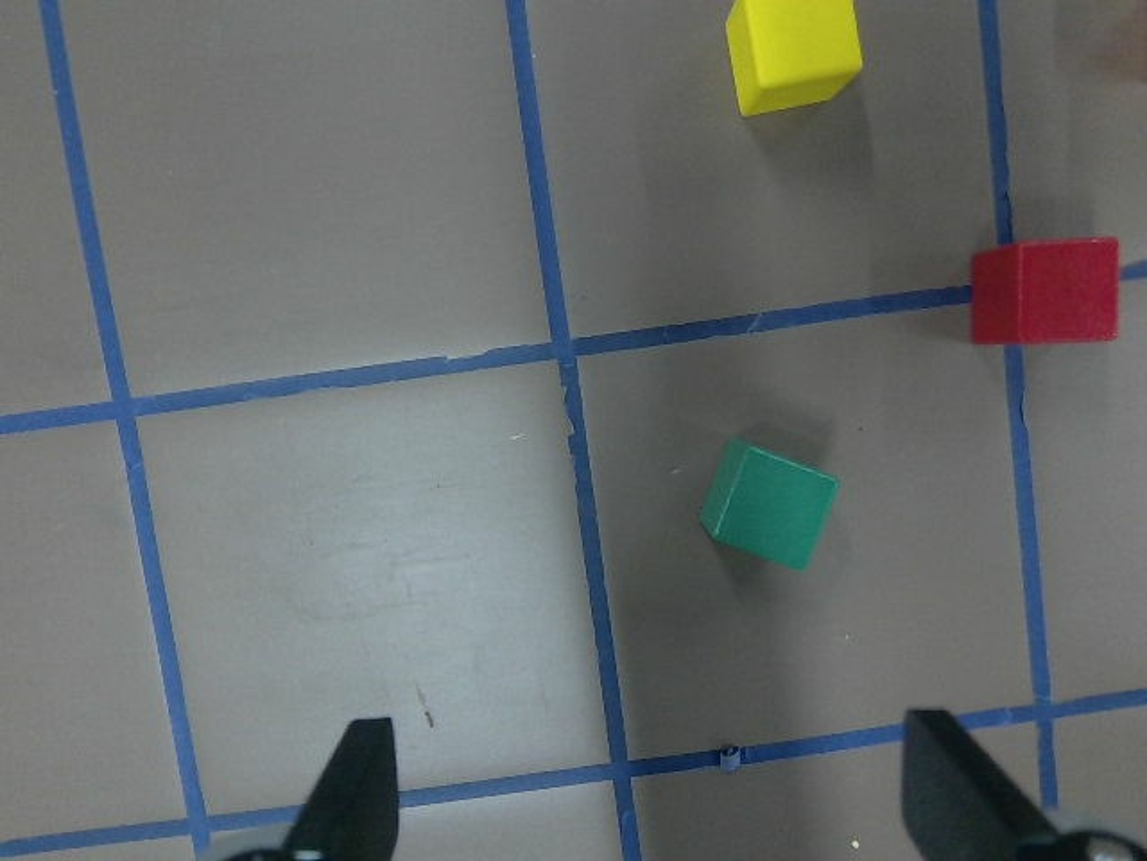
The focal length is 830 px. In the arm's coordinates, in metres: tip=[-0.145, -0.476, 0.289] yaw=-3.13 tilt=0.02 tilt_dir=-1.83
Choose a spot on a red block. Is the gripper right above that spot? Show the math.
Red block: pixel (1036, 291)
Spot straight below the gripper: (599, 491)
Gap right in the image ≈ 0.209 m
Gap up in the image ≈ 0.103 m
Image right, in the arm's axes = (cos(yaw), sin(yaw)) = (cos(-3.13), sin(-3.13)) = (-1.000, -0.012)
Image up, in the arm's axes = (-sin(yaw), cos(yaw)) = (0.012, -1.000)
Move = gap right × image right + gap up × image up = 0.209 × (-1.000, -0.012) + 0.103 × (0.012, -1.000) = (-0.208, -0.106) m
Target = tip + move = (-0.145, -0.476) + (-0.208, -0.106) = (-0.353, -0.582) m
Distance to move = √((-0.208)² + (-0.106)²) = 0.233 m
Lined up (within 0.02 m)? 0.233 ≥ 0.02, so no
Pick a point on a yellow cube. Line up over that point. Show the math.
Yellow cube: pixel (794, 49)
Spot straight below the gripper: (599, 491)
Gap right in the image ≈ 0.093 m
Gap up in the image ≈ 0.216 m
Image right, in the arm's axes = (cos(yaw), sin(yaw)) = (cos(-3.13), sin(-3.13)) = (-1.000, -0.012)
Image up, in the arm's axes = (-sin(yaw), cos(yaw)) = (0.012, -1.000)
Move = gap right × image right + gap up × image up = 0.093 × (-1.000, -0.012) + 0.216 × (0.012, -1.000) = (-0.090, -0.217) m
Target = tip + move = (-0.145, -0.476) + (-0.090, -0.217) = (-0.235, -0.693) m
Distance to move = √((-0.090)² + (-0.217)²) = 0.235 m
Already lined up (within 0.02 m)? 0.235 ≥ 0.02, so no
